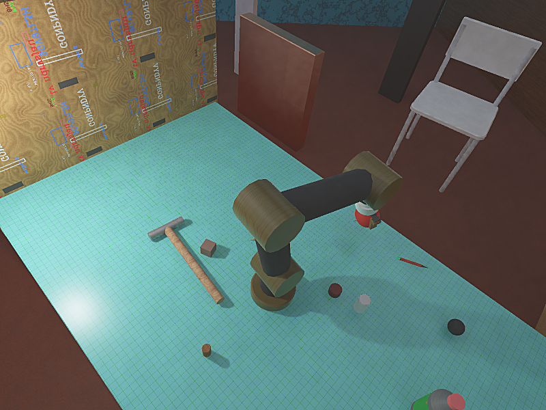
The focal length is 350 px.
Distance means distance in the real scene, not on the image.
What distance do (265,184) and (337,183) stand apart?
0.519 ft

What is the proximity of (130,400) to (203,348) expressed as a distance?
186mm

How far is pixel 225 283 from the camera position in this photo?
0.965 metres

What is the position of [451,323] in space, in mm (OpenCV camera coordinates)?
(474, 315, 923)

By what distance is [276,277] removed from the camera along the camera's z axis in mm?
821

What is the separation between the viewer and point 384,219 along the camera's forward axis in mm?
2055

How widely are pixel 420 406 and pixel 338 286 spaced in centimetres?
32.9

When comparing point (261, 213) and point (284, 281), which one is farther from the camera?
point (284, 281)

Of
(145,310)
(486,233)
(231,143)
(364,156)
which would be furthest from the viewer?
(486,233)

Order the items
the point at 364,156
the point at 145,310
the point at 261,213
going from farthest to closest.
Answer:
the point at 145,310
the point at 364,156
the point at 261,213

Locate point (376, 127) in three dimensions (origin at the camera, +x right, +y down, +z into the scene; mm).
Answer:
(786, -589, 2641)

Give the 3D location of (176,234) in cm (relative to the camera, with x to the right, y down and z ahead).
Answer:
(-28.6, 8.8, 102.8)

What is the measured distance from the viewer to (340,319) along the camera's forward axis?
93.3 cm

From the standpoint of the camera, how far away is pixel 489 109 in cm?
209.4

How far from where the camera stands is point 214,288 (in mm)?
928

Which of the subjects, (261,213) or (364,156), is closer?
(261,213)

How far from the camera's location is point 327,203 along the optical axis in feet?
2.239

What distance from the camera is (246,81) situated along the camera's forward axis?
2342mm

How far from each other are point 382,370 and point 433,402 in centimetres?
15.2

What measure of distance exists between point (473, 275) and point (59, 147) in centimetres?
199.7

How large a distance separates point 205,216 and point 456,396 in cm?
79.4

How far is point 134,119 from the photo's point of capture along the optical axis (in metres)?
1.259
